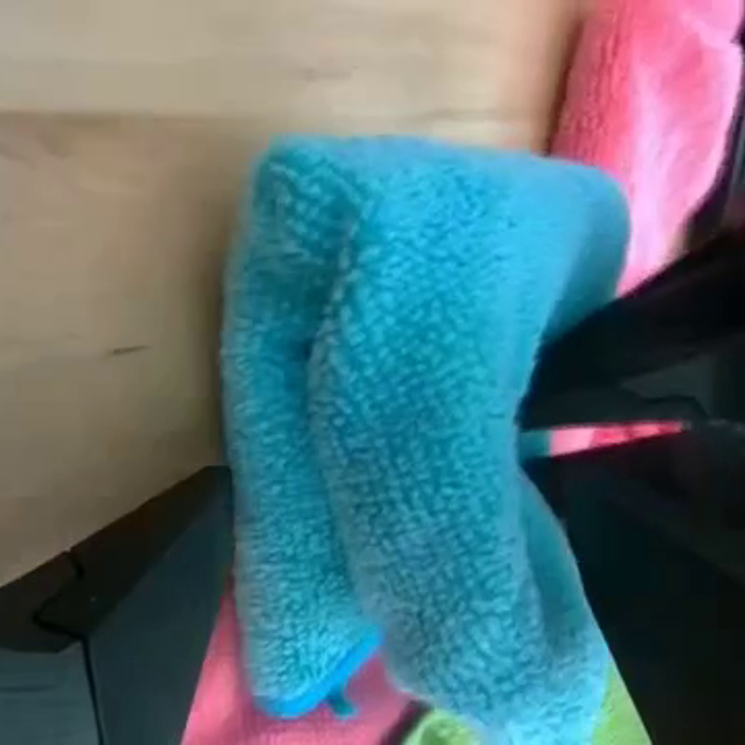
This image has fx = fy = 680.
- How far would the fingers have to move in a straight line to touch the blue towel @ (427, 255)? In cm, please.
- About 3.9 centimeters from the blue towel.
